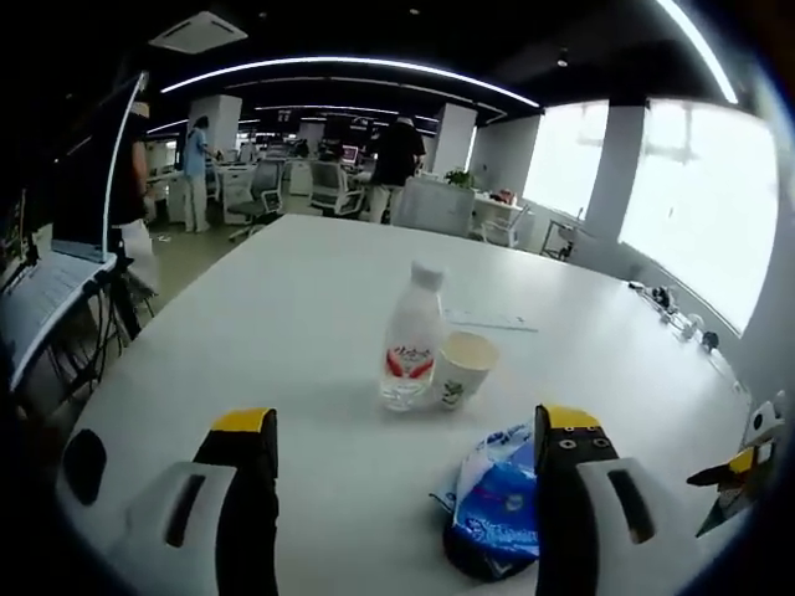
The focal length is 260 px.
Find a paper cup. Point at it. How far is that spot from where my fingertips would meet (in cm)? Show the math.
Where the fingertips would meet: at (401, 397), depth ≈ 12.4 cm
Paper cup: at (467, 354), depth ≈ 28.9 cm
Forward = object depth - fingertip depth = 28.9 - 12.4 = 16.5 cm
Right of the fingertips ≈ 7.2 cm
Down from the fingertips ≈ 1.6 cm
Total distance = √(forward² + right² + down²) = √(16.5² + 7.2² + 1.6²) = 18.1 cm
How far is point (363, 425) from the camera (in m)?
0.26
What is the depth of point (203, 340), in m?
0.30
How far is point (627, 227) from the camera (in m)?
1.94
